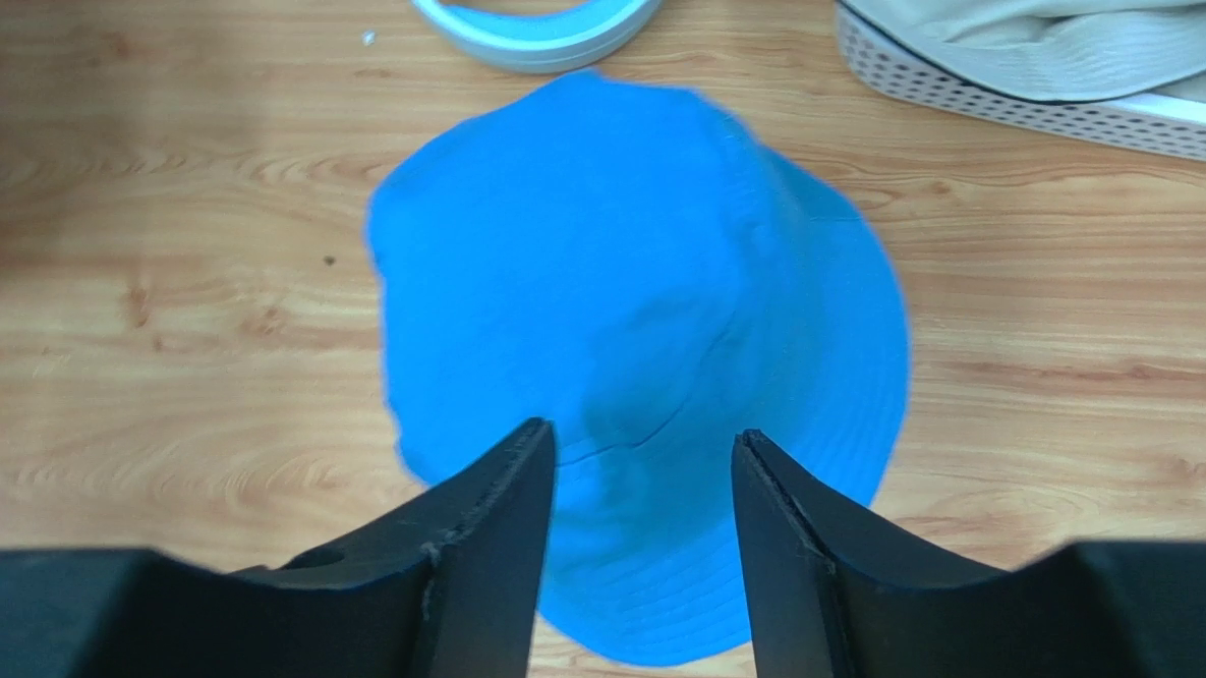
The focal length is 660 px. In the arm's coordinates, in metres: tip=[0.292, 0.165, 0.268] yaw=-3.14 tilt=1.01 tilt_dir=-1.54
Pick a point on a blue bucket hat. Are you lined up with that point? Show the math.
Blue bucket hat: at (642, 351)
Spot straight below the gripper: (646, 441)
Gap right in the image ≈ -0.001 m
Gap up in the image ≈ 0.023 m
Image right, in the arm's axes = (cos(yaw), sin(yaw)) = (cos(-3.14), sin(-3.14)) = (-1.000, -0.002)
Image up, in the arm's axes = (-sin(yaw), cos(yaw)) = (0.002, -1.000)
Move = gap right × image right + gap up × image up = -0.001 × (-1.000, -0.002) + 0.023 × (0.002, -1.000) = (0.001, -0.023) m
Target = tip + move = (0.292, 0.165) + (0.001, -0.023) = (0.293, 0.142) m
Distance to move = √(0.001² + (-0.023)²) = 0.023 m
Lined up (within 0.02 m)? 0.023 ≥ 0.02, so no
